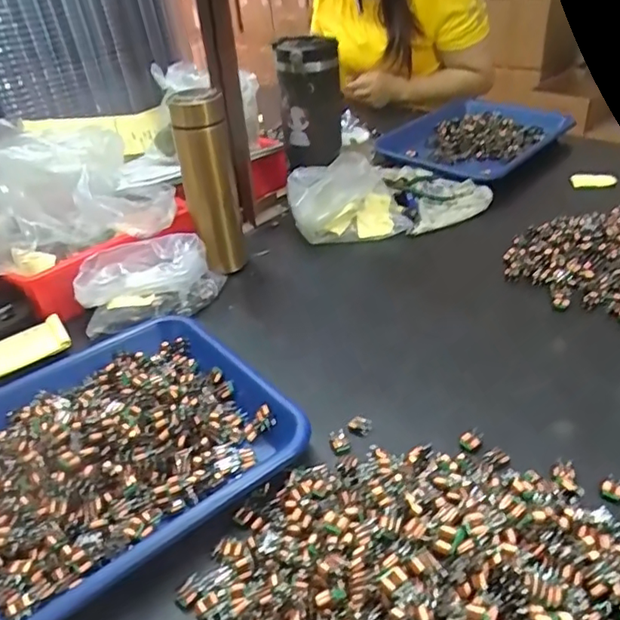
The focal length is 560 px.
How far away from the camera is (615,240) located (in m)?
0.651

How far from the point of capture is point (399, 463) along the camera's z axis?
451mm

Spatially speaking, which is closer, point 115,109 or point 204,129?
point 204,129

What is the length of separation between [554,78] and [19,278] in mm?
2336

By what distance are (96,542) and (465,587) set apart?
0.261 metres

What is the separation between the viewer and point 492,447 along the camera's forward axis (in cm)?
47.2

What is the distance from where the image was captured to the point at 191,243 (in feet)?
2.188

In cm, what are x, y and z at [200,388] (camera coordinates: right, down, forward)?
(-10.6, 7.5, 53.6)

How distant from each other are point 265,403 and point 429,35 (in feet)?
3.142

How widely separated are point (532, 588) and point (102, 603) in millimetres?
266

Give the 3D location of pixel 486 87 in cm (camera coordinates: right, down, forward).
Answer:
(40.4, -51.0, 127.8)

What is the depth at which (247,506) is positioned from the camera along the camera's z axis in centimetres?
43.7

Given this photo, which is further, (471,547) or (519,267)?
(519,267)

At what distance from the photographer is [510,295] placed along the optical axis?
661mm

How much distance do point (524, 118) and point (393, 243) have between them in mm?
471

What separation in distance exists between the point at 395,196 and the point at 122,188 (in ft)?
1.260

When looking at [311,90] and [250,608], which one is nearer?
[250,608]

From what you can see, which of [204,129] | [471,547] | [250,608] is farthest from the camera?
[204,129]

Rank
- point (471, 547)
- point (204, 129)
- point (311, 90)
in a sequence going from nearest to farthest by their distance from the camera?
point (471, 547), point (204, 129), point (311, 90)

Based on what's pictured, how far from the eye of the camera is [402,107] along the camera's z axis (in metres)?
1.243

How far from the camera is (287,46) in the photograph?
0.740 m

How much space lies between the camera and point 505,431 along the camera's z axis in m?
0.488

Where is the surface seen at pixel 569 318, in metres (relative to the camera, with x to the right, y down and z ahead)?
(0.288, 0.010, 0.618)
